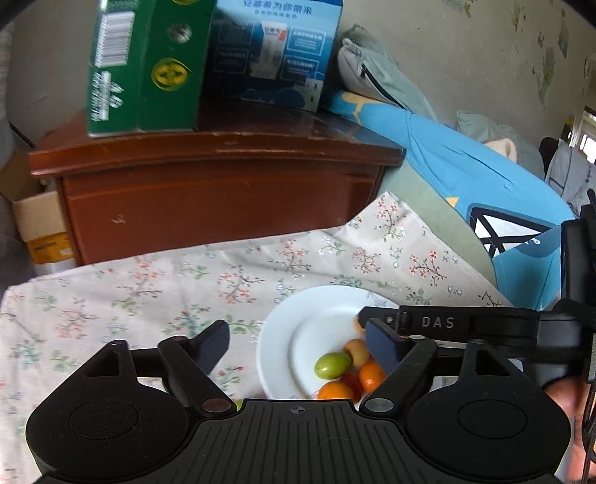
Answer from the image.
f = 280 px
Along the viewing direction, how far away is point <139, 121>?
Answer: Approx. 20.9 centimeters
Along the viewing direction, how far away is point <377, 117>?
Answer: Approx. 42.9 centimeters
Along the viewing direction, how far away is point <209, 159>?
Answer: Approx. 27.7 centimeters
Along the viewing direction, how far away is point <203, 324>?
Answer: Approx. 27.7 centimeters
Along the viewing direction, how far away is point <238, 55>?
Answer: Approx. 41.0 centimeters
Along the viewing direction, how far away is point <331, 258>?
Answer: Approx. 40.4 centimeters
